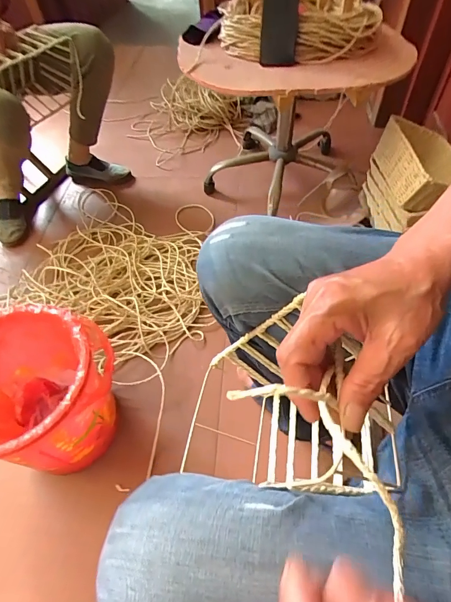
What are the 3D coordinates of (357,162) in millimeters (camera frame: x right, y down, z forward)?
(488, -513, 1327)

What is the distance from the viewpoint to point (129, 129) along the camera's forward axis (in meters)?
1.380

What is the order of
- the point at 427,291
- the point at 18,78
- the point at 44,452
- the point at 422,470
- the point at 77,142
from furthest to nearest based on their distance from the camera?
1. the point at 77,142
2. the point at 18,78
3. the point at 44,452
4. the point at 422,470
5. the point at 427,291

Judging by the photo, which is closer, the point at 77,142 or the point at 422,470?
the point at 422,470

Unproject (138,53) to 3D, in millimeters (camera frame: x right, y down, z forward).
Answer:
(-320, -912, 1319)

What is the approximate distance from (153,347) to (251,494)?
60.0 cm

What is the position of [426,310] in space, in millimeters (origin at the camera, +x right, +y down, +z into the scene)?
(136, 7, 242)

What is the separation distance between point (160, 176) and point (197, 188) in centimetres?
15.0

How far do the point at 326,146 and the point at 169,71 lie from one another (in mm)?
694

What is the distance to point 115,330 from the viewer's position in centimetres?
85.9

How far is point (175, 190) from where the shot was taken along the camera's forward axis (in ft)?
3.836

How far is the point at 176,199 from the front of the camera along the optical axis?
3.737 ft

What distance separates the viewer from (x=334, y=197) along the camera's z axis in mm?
1042

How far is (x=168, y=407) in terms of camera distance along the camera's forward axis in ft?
2.429

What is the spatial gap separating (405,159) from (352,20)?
303 mm

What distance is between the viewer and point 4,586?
1.920ft

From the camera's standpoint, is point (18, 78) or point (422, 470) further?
point (18, 78)

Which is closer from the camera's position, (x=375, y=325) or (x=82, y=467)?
(x=375, y=325)

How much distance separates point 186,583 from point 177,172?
1.199 meters

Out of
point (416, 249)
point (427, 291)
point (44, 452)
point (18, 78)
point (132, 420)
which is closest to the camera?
point (427, 291)

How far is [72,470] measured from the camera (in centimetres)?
67.3

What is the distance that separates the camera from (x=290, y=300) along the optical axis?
38.0cm

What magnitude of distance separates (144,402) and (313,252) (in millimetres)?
559
